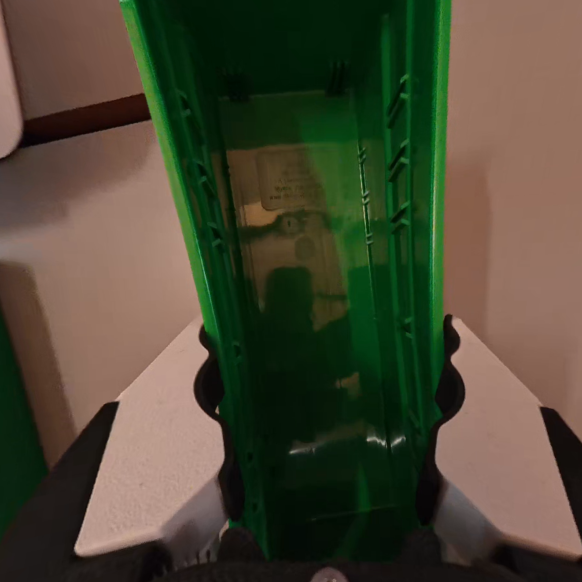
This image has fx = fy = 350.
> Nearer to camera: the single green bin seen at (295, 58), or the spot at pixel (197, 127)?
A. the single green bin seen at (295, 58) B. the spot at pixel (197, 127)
B
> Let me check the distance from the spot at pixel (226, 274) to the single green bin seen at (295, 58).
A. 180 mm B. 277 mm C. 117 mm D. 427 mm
C
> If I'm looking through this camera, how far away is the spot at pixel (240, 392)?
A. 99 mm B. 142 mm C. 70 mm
B
